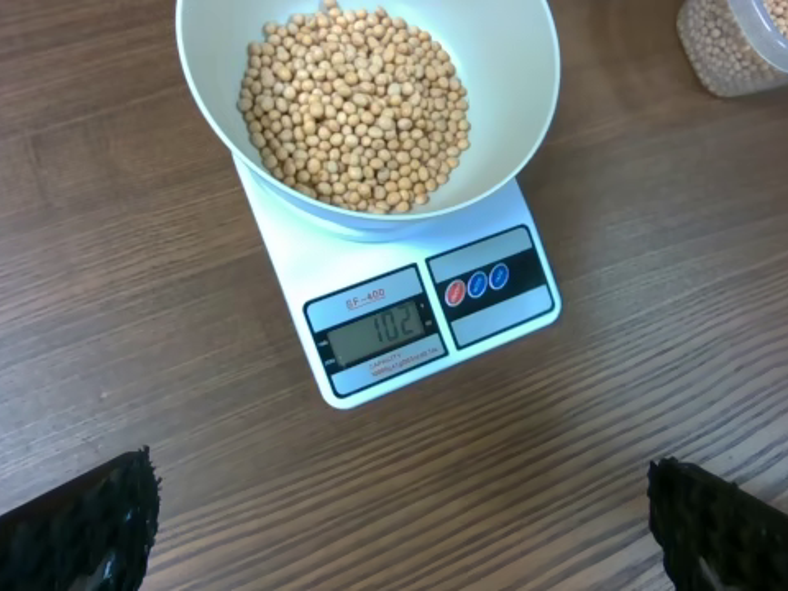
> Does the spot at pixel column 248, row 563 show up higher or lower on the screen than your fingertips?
The spot at pixel column 248, row 563 is lower in the shot.
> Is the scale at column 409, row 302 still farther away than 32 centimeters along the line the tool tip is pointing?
No
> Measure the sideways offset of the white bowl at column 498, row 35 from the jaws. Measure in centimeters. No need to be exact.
Around 4 centimeters to the right.
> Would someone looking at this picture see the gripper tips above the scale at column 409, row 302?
No.
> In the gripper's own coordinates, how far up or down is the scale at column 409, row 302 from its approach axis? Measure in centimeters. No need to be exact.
Move 6 centimeters down.
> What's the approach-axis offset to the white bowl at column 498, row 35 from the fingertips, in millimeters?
238 millimeters forward.
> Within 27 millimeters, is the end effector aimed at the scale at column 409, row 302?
No
